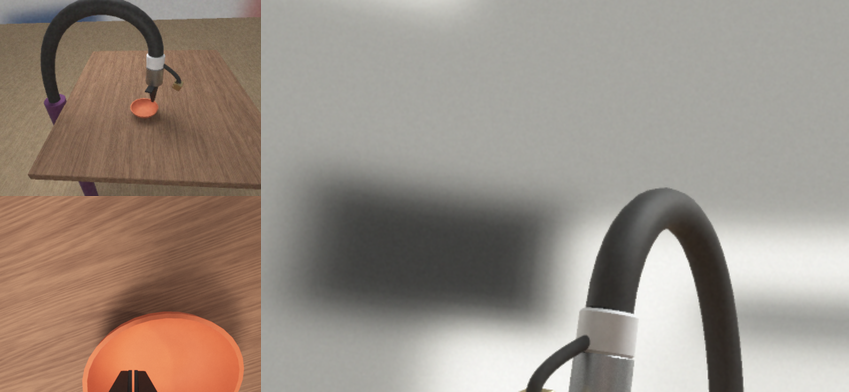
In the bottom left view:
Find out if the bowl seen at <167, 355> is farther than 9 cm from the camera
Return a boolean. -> true
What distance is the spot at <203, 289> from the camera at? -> ~13.9 cm
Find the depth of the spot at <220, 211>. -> ~12.0 cm
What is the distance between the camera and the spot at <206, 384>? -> ~15.4 cm
